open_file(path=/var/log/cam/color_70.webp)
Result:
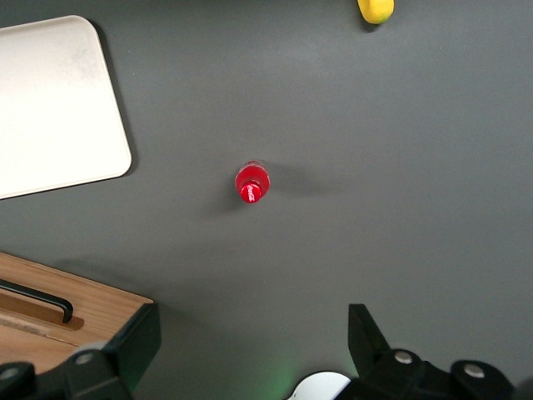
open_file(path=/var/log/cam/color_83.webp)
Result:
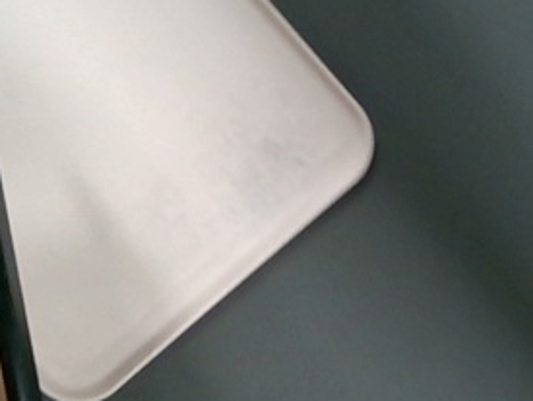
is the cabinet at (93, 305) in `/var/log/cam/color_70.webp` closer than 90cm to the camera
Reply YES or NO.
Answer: YES
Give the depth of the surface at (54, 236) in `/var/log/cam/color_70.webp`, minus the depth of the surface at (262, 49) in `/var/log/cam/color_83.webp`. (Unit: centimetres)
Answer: 11.8cm
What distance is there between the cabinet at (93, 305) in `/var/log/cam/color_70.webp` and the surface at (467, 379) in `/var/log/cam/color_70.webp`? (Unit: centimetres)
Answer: 61.9cm
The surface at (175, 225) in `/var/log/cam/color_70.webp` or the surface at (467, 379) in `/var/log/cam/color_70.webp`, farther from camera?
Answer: The surface at (175, 225) in `/var/log/cam/color_70.webp`
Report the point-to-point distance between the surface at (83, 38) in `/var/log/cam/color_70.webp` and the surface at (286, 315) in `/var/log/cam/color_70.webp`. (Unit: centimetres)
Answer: 63.0cm
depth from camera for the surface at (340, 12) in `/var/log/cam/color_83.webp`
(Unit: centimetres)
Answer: 48.8cm
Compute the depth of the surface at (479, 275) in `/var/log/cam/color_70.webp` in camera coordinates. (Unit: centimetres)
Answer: 66.1cm
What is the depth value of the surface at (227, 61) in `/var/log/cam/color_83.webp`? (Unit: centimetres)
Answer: 49.0cm
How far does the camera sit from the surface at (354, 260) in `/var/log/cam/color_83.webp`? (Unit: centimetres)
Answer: 48.8cm
